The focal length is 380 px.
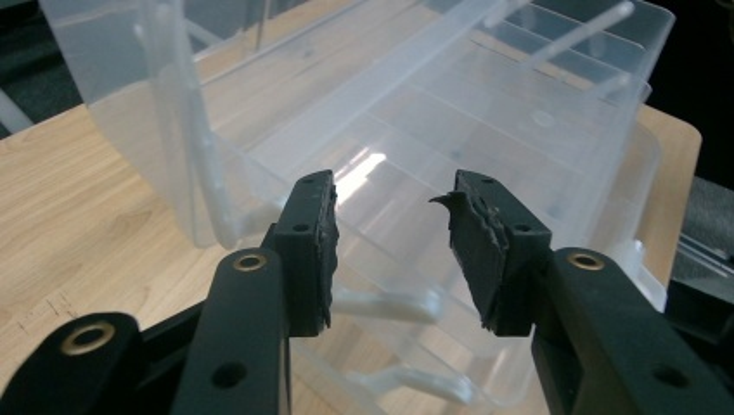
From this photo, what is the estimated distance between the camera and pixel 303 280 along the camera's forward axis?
0.269 ft

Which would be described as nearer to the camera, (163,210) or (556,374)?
(556,374)

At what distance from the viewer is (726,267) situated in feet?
3.87

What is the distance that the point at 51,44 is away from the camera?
59.55 inches

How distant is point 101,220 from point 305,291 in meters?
0.33

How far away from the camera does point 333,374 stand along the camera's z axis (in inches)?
10.75

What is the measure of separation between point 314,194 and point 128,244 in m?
0.29

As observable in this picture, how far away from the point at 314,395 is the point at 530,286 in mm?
227

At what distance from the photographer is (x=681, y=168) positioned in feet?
1.49

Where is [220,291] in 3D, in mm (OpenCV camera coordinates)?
(-25, 15, 65)

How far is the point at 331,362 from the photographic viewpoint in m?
0.28

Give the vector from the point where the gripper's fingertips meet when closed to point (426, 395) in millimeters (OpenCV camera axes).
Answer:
(38, 140, 163)

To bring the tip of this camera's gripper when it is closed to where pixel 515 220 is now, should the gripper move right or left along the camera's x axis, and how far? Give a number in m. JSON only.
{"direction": "right", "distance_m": 0.028}

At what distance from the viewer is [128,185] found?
35.6cm

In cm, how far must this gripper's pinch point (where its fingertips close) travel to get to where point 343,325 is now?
21.3

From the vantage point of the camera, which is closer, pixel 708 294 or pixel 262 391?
pixel 262 391

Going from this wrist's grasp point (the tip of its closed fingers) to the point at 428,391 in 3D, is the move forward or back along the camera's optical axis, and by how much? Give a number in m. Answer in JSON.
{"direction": "forward", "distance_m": 0.163}

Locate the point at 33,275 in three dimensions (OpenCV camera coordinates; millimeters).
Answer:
(-264, 54, 295)

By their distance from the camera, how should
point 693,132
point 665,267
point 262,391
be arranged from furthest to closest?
point 693,132
point 665,267
point 262,391

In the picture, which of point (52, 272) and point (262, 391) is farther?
point (52, 272)

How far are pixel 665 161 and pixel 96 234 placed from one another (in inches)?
24.51

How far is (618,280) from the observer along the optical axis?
68 mm

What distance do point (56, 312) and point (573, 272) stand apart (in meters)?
0.35

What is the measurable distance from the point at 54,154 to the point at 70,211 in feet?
0.27

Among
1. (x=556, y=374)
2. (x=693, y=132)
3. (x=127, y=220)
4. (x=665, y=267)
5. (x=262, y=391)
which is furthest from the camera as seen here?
(x=693, y=132)

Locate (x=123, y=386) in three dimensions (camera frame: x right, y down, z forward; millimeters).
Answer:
(-36, 26, 54)

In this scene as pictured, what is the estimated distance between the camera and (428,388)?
0.27 metres
